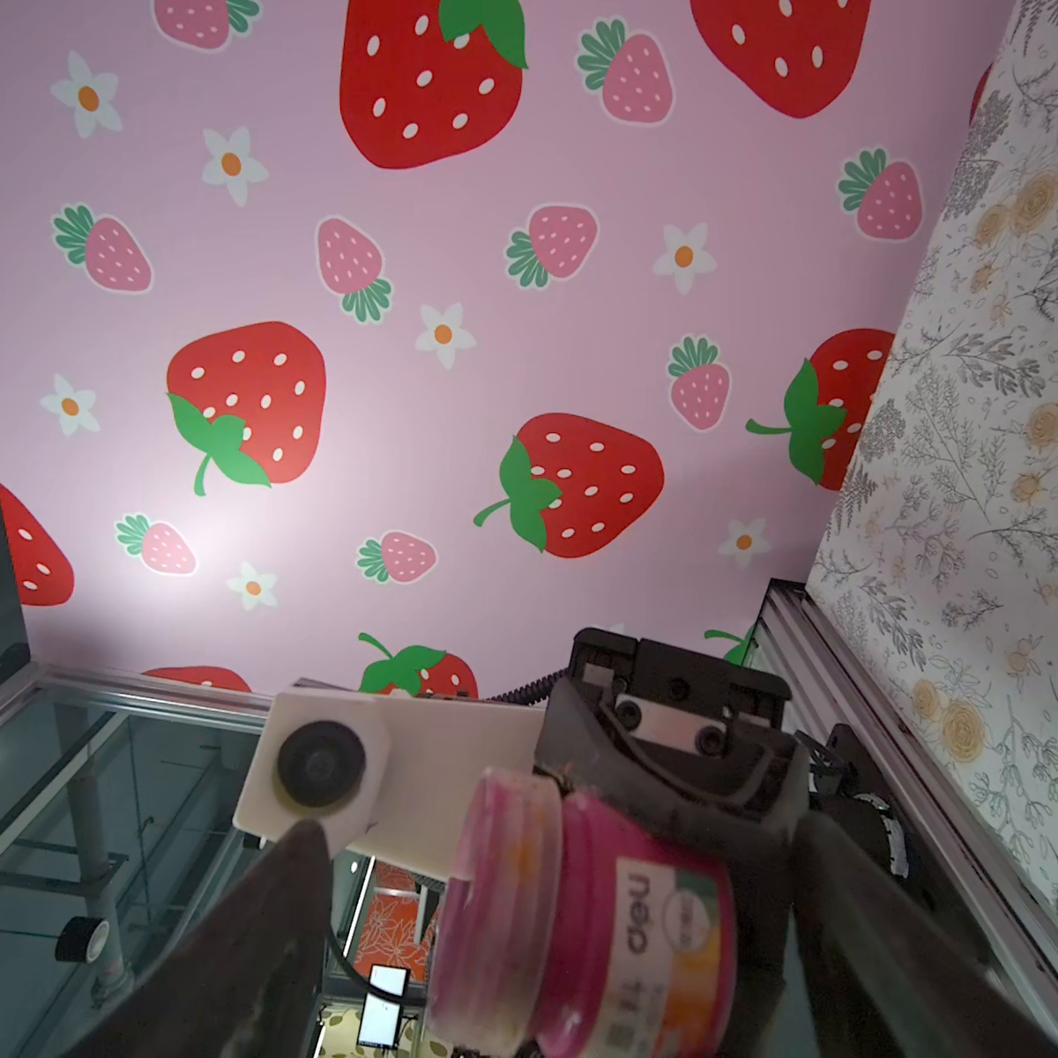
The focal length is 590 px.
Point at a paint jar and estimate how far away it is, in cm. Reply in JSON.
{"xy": [584, 942], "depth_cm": 7.4}
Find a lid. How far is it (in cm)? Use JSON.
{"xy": [502, 890], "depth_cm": 7.7}
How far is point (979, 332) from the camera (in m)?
0.453
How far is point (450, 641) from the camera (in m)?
0.768
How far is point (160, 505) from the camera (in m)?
0.699
